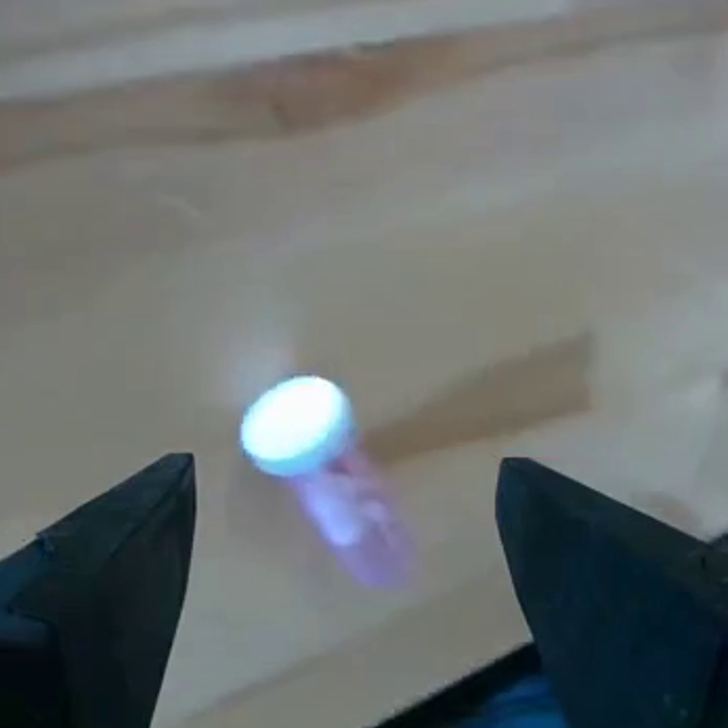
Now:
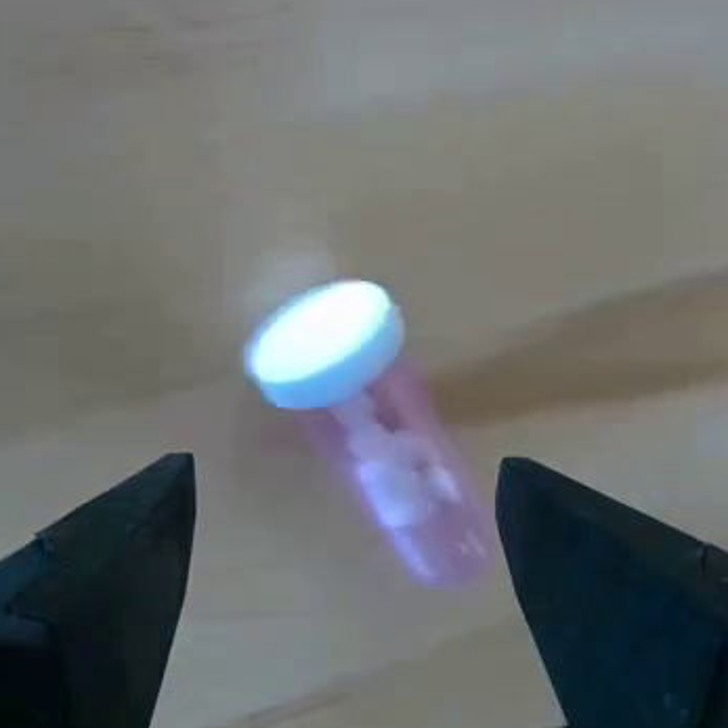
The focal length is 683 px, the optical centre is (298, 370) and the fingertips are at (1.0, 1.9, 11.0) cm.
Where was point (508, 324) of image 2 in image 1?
[417, 389]
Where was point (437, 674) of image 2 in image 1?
[369, 652]
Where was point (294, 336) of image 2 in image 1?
[271, 420]
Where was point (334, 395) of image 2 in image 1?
[311, 465]
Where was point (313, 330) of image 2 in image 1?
[285, 414]
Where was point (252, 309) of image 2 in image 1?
[239, 400]
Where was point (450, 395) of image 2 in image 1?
[378, 443]
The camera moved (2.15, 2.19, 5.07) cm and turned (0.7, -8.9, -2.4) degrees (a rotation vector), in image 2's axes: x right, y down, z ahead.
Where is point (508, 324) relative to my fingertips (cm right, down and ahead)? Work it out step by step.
In image 1: (417, 389)
Lens distortion: small
Corrected for the turn = (417, 389) rotated by (-0.7, 8.9, 2.4) degrees = (529, 406)
Parallax in y = 406 - 324 = 82 px
Pixels from centre = 406 - 370 = 36 px
Depth = (focal length * move down - pixels from centre * move ahead) / parallax = (683 * 2.19 - 36 * 5.07) / 82 = (1495.77 - 182.52) / 82 = 1313.25 / 82 = 16.0 cm
Right of the camera = (x - centre x) * depth / focal length = (508 - 298) * 16.0 / 683 = 4.9 cm
Down from the camera = (y - centre y) * depth / focal length = (324 - 370) * 16.0 / 683 = -1.1 cm
From the fingertips = (right, down, depth) - fingertips = (4.9, -1.1, 16.0) - (1.0, 1.9, 11.0) = (3.9, -3.0, 5.0) cm
Between the fingers? no
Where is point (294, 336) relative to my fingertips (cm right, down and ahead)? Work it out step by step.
In image 1: (271, 420)
Lens distortion: small
Corrected for the turn = (271, 420) rotated by (-0.7, 8.9, 2.4) degrees = (375, 430)
Parallax in y = 430 - 336 = 94 px
Pixels from centre = 430 - 370 = 60 px
Depth = (focal length * move down - pixels from centre * move ahead) / parallax = (683 * 2.19 - 60 * 5.07) / 94 = (1495.77 - 304.2) / 94 = 1191.57 / 94 = 12.7 cm
Right of the camera = (x - centre x) * depth / focal length = (294 - 298) * 12.7 / 683 = -0.1 cm
Down from the camera = (y - centre y) * depth / focal length = (336 - 370) * 12.7 / 683 = -0.6 cm
From the fingertips = (right, down, depth) - fingertips = (-0.1, -0.6, 12.7) - (1.0, 1.9, 11.0) = (-1.1, -2.5, 1.7) cm
Between the fingers? no
